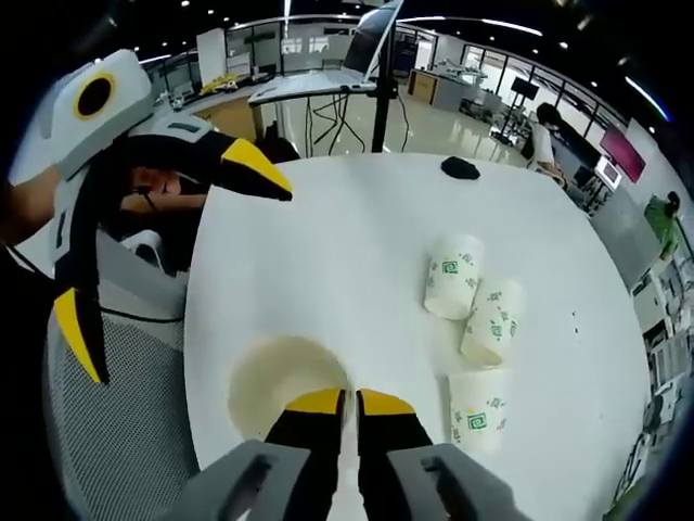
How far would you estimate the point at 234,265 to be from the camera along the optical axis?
0.922 feet

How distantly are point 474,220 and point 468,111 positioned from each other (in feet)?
15.895

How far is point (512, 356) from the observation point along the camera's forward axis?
0.760ft

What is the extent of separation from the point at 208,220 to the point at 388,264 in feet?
0.984

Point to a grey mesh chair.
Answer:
[130, 434]

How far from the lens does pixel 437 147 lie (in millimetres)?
2192

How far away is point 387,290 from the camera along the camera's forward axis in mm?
274

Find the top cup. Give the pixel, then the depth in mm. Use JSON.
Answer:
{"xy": [282, 385], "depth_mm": 127}

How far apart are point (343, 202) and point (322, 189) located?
5.0 centimetres

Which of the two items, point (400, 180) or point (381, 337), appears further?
point (400, 180)

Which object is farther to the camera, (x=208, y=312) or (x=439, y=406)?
(x=208, y=312)

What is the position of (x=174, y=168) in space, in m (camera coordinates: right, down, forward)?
(-0.114, -0.072, 0.104)

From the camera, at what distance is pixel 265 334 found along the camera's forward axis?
0.235m

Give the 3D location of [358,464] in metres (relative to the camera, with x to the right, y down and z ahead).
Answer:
(0.010, 0.179, 0.167)

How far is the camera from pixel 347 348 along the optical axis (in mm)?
234

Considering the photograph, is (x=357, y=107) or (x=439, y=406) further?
(x=357, y=107)

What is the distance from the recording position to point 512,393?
8.06 inches

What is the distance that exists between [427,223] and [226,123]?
158.2cm

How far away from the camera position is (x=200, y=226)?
31.9 cm
